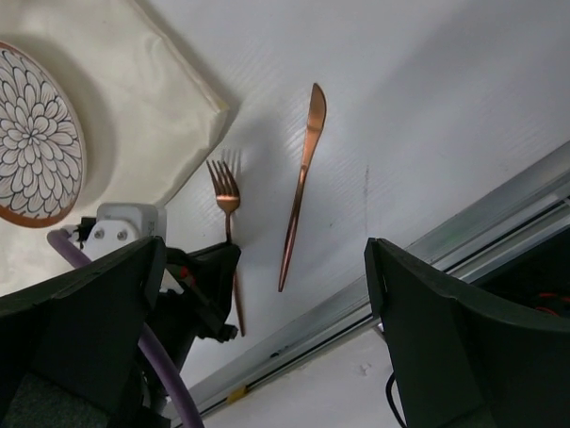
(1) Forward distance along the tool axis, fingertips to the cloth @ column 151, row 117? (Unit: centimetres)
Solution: Close to 21.7 cm.
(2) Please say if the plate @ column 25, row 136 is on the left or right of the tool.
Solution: That's left.
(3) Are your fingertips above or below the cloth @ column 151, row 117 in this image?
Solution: In the image, the fingertips are below the cloth @ column 151, row 117.
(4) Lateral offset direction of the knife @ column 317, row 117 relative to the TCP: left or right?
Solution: I'm going with right.
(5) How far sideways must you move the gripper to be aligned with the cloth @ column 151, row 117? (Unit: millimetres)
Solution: Just about 122 mm to the left.
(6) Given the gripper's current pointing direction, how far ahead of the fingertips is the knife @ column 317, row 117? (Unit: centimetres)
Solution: 18.6 cm ahead.
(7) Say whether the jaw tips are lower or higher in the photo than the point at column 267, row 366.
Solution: The jaw tips are higher in the photo.
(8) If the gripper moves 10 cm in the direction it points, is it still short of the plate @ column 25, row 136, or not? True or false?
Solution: true
